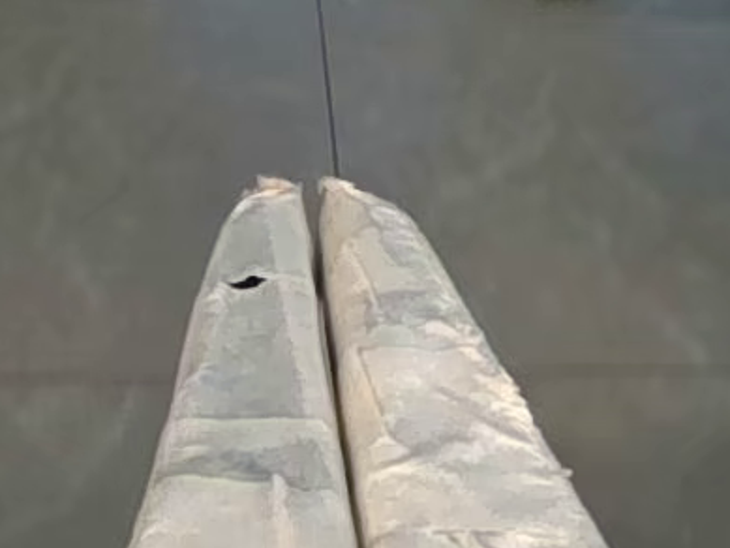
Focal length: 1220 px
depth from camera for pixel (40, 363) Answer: 1.00 meters
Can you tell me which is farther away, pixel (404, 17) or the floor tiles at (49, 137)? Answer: Pixel (404, 17)
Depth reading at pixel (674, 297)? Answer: 1.12 meters
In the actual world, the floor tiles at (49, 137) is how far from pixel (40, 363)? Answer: 0.31 meters
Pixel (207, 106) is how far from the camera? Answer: 1.28 meters
